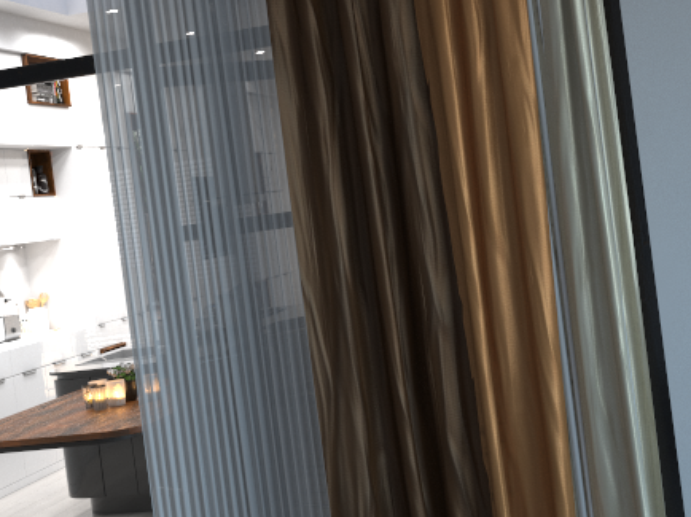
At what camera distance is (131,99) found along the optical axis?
3764mm

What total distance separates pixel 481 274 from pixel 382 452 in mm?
512

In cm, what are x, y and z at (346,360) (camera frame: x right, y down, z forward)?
(0, 25, 351)

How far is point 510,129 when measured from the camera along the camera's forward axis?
11.3 ft

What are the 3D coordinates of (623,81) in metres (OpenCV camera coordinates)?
(0.72, -0.46, 3.70)

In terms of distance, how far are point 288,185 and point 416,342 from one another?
0.51 meters

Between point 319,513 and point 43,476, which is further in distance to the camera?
point 43,476

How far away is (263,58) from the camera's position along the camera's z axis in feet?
12.0

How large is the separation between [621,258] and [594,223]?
0.11m

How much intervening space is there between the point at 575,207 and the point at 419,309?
458 millimetres

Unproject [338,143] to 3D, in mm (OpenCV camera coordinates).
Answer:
(-19, -288, 3537)

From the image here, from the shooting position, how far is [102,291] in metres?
11.4

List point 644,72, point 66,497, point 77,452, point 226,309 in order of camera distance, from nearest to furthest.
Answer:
point 644,72
point 226,309
point 77,452
point 66,497

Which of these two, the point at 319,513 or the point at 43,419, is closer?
the point at 319,513

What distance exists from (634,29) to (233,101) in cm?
104

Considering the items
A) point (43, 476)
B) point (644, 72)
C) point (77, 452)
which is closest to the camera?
point (644, 72)

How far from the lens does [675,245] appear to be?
350 centimetres

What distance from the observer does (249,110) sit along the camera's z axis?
366 cm

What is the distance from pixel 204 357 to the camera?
3.73 meters

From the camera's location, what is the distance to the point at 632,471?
3.41 meters

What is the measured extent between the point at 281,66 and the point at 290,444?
0.99 meters

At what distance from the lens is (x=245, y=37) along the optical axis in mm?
3677

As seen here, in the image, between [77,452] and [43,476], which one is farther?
[43,476]
